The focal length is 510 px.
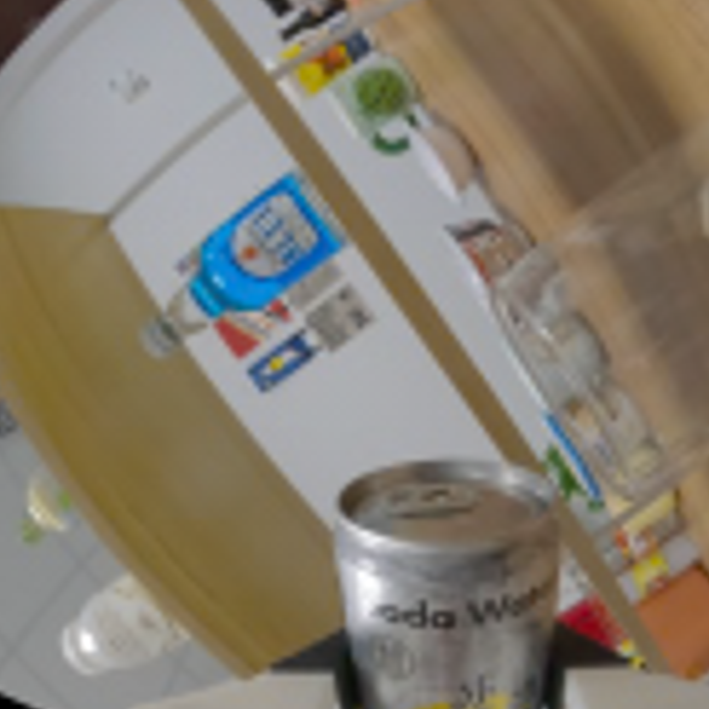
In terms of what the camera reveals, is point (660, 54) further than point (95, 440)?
No

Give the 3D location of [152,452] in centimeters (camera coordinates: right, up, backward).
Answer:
(-11.6, -5.3, -26.6)

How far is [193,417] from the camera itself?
33.0 centimetres

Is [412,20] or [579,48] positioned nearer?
[579,48]

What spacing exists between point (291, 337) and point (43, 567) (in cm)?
139.6

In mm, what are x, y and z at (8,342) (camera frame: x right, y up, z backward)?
(-172, 9, -203)

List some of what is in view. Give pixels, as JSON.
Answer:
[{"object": "silver soda water can", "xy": [446, 613]}, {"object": "clear glass", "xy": [700, 296]}]

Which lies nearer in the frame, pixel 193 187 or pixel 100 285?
pixel 100 285

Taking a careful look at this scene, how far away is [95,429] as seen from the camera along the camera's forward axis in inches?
9.20

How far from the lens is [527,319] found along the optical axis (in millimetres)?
91

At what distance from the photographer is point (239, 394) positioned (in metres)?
2.13

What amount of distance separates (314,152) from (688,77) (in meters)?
0.16

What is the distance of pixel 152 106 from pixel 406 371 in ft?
5.47

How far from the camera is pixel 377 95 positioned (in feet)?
1.83

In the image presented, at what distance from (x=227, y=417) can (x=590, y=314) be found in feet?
1.07

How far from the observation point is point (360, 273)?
2.00 meters

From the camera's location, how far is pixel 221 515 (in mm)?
285

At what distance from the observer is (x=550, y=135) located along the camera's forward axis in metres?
0.33
